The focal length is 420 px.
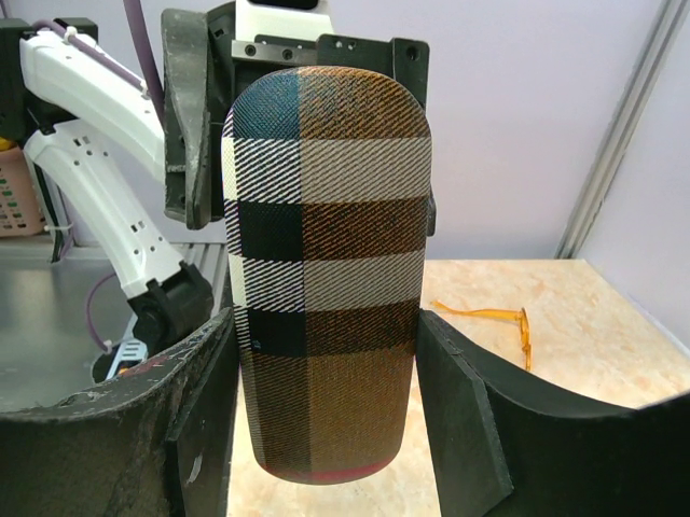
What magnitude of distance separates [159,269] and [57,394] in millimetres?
220

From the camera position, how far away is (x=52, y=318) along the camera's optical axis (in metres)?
0.628

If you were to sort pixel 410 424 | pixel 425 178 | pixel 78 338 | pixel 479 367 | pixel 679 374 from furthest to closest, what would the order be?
pixel 679 374
pixel 78 338
pixel 410 424
pixel 425 178
pixel 479 367

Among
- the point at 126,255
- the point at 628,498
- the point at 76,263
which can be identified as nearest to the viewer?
the point at 628,498

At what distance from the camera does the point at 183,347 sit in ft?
0.347

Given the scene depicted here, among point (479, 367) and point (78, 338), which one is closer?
point (479, 367)

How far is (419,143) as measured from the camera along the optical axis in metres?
0.117

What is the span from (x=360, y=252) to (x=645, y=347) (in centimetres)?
76.2

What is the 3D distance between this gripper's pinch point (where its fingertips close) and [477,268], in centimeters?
74.3

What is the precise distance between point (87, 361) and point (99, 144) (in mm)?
298

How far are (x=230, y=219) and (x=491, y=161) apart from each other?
0.787 meters

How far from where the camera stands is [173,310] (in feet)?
1.558

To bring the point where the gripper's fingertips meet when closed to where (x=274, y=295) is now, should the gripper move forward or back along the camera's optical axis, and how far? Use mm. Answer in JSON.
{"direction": "back", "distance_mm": 28}

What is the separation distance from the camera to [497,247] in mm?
931

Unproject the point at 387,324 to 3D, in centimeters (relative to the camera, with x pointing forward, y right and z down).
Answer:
(12.9, 1.3, 1.9)

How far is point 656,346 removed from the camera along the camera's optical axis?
69.1 cm

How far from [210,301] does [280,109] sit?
45.7 cm

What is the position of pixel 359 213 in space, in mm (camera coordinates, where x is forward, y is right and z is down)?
(116, 4, -13)

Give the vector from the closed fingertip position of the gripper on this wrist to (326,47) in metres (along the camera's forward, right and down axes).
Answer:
(0.077, -0.006, -0.135)

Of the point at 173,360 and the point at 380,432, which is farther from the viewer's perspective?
the point at 380,432

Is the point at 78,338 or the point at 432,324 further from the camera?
the point at 78,338

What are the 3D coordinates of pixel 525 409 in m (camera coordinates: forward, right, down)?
(0.065, 0.028, 0.023)

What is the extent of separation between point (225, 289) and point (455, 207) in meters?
0.480

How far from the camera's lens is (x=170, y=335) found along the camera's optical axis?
1.611 feet

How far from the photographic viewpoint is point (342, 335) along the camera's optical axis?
0.126 metres

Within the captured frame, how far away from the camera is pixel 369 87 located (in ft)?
0.356

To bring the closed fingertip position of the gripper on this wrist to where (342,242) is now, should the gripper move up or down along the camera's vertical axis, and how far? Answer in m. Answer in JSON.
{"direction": "up", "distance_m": 0.025}
